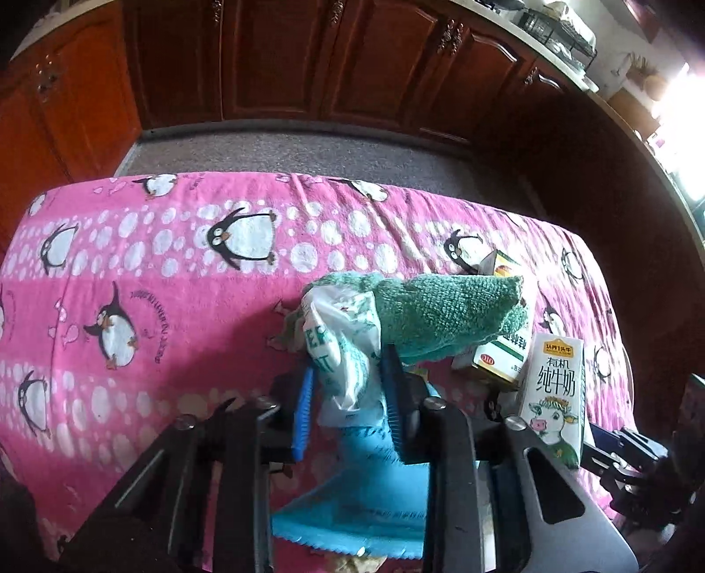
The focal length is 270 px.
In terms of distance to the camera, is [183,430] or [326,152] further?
[326,152]

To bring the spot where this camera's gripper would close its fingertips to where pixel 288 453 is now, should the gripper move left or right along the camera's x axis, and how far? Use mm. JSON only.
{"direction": "left", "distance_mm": 17}

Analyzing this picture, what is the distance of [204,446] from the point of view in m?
0.062

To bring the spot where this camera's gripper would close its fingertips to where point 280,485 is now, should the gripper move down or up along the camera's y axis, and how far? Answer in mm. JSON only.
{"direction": "down", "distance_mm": 80}

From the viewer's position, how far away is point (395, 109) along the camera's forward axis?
0.958 metres

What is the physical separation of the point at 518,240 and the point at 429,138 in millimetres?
1093

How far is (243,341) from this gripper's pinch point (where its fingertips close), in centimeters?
6.8

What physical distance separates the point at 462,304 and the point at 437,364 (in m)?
0.075

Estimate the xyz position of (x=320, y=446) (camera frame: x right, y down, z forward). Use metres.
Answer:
(-0.017, 0.093, 0.140)

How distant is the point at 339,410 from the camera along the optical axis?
0.100 meters

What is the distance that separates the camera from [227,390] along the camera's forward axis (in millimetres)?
141

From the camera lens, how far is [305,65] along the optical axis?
0.727m

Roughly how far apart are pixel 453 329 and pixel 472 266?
0.125 m

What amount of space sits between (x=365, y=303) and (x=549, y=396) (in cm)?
13.2

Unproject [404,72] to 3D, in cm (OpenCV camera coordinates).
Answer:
(21.1, -83.1, 78.4)

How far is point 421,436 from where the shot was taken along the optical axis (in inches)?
2.79

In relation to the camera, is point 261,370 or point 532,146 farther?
point 532,146

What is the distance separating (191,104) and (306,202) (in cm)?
104.4

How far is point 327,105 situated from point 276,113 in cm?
20.8

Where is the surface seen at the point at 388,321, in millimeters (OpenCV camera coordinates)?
(18, 15, 126)

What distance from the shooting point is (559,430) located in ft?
0.337

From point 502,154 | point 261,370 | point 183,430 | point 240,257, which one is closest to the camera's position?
point 183,430

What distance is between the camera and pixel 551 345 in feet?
0.533

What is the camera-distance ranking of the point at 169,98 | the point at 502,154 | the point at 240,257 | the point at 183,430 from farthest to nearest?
the point at 502,154
the point at 169,98
the point at 240,257
the point at 183,430

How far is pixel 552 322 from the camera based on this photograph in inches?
8.78

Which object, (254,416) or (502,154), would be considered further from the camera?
(502,154)

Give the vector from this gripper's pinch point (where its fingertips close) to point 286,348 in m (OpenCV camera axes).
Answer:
(-0.038, 0.001, 0.028)
